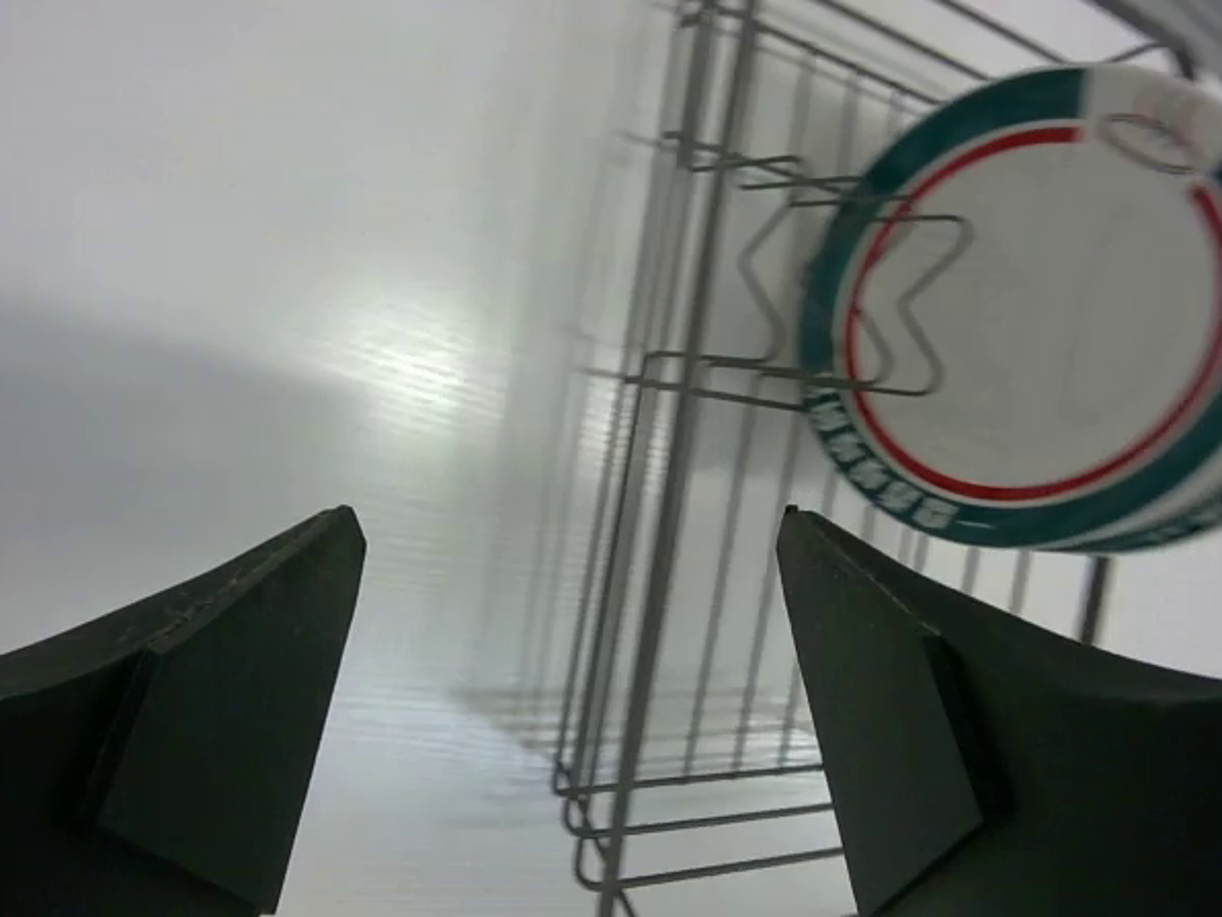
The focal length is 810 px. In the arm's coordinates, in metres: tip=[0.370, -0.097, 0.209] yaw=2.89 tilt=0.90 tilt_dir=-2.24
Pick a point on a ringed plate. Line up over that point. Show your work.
Ringed plate: at (1046, 325)
Going straight down, the gripper lands at: (361, 444)
Offset right in the picture ≈ 0.257 m
Offset up in the picture ≈ 0.045 m
Picture right, in the arm's axes = (cos(yaw), sin(yaw)) = (cos(2.89), sin(2.89)) = (-0.969, 0.249)
Picture up, in the arm's axes = (-sin(yaw), cos(yaw)) = (-0.249, -0.969)
Move = offset right × picture right + offset up × picture up = 0.257 × (-0.969, 0.249) + 0.045 × (-0.249, -0.969) = (-0.260, 0.020) m
New position = tip + move = (0.370, -0.097) + (-0.260, 0.020) = (0.110, -0.077) m
Length of the move = √((-0.260)² + 0.020²) = 0.261 m
Lined up already (within 0.02 m)? 0.261 ≥ 0.02, so no
